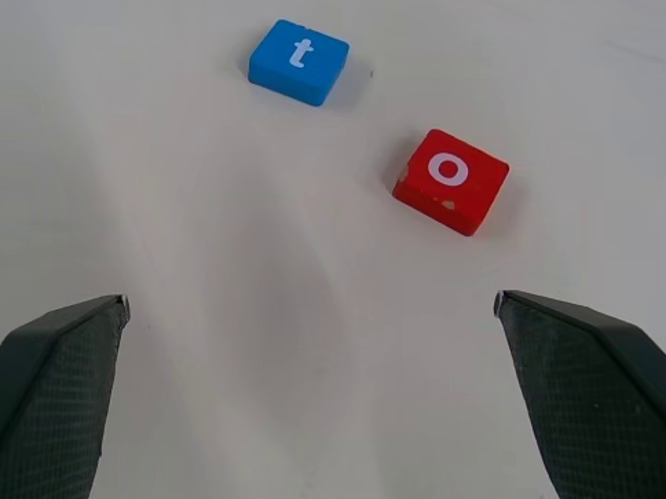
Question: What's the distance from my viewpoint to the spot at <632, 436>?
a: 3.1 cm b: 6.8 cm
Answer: b: 6.8 cm

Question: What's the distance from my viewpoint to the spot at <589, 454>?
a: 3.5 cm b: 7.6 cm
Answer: b: 7.6 cm

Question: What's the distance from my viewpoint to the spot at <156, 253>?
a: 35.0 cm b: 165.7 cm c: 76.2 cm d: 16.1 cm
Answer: d: 16.1 cm

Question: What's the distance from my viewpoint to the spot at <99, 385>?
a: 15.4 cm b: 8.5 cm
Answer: b: 8.5 cm

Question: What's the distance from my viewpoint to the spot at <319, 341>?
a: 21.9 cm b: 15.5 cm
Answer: b: 15.5 cm

